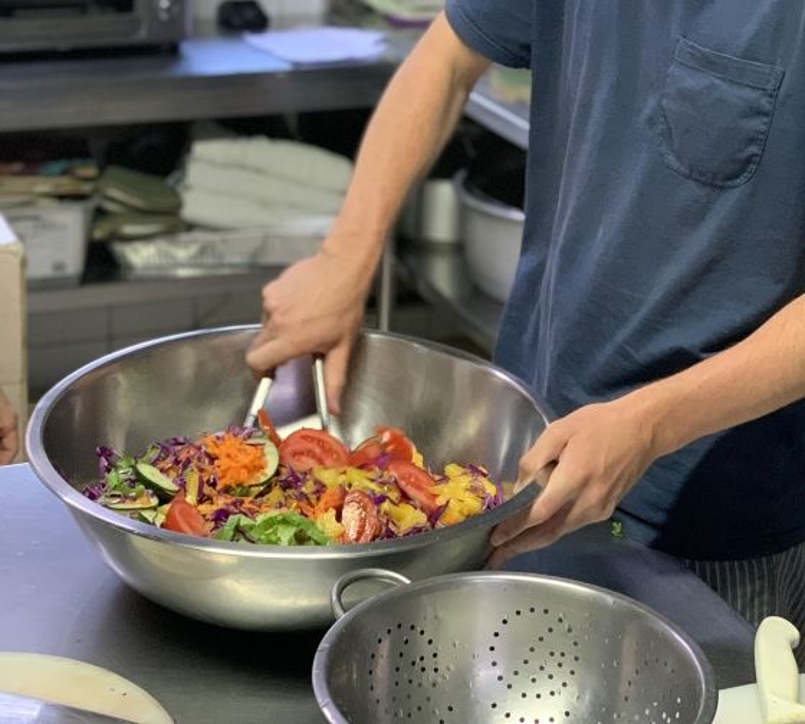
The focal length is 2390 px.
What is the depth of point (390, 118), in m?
2.494
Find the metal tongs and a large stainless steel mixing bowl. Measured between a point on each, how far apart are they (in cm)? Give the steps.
Metal tongs: at (268, 387), depth ≈ 234.7 cm
Large stainless steel mixing bowl: at (222, 397), depth ≈ 234.0 cm
Offset in the image plane ≈ 4.6 cm
Depth offset = 234.7 − 234.0 = 0.7 cm
Straight-line distance = √(offset in the image plane² + depth offset²) = √(4.6² + 0.7²) = 4.7 cm
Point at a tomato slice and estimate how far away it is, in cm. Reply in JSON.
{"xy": [312, 450], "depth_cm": 222.1}
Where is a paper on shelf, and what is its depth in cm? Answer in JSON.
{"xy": [319, 43], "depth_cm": 411.1}
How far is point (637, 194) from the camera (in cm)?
228.0
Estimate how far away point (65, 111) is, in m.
3.776
